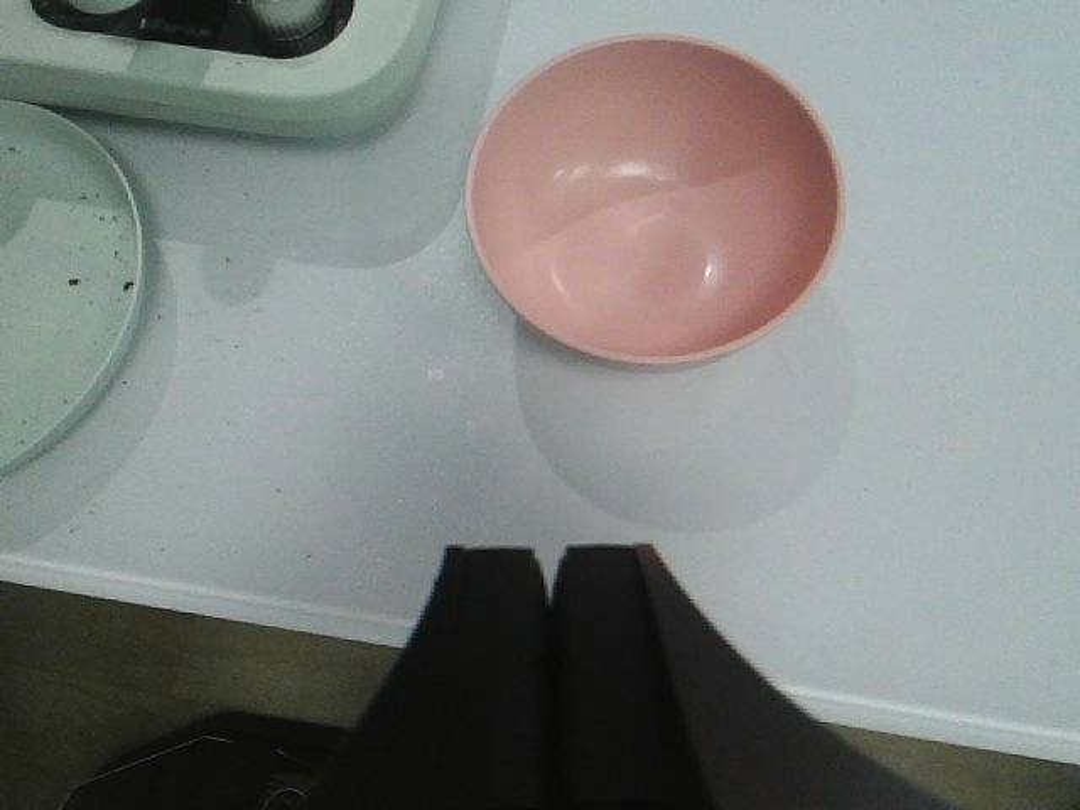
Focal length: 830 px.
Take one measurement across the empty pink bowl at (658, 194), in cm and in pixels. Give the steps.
True span ~ 13.6 cm
Edge pixels: (469, 207), (838, 191)
Span in the image = sqrt((838 - 469)**2 + (207 - 191)**2) = 369 px
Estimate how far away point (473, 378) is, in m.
0.342
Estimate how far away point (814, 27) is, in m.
0.391
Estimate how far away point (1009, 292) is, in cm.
34.3
